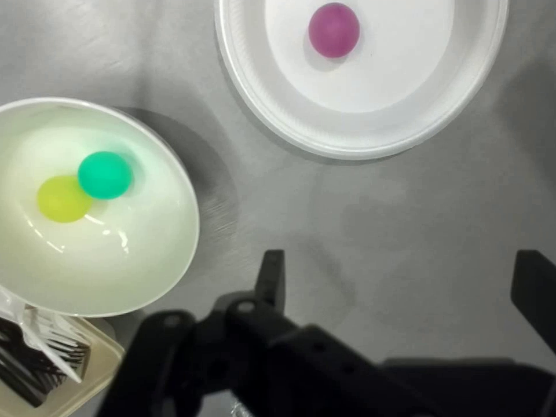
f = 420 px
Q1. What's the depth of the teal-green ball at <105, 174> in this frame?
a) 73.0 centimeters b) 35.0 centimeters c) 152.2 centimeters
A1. b)

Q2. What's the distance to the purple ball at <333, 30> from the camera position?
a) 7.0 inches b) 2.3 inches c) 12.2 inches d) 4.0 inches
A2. c)

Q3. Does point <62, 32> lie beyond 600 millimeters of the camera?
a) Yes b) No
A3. b)

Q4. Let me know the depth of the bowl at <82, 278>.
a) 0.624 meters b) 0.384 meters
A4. b)

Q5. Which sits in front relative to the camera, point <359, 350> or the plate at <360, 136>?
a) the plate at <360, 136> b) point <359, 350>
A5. a)

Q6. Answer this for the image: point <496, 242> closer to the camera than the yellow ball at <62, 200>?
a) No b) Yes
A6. a)

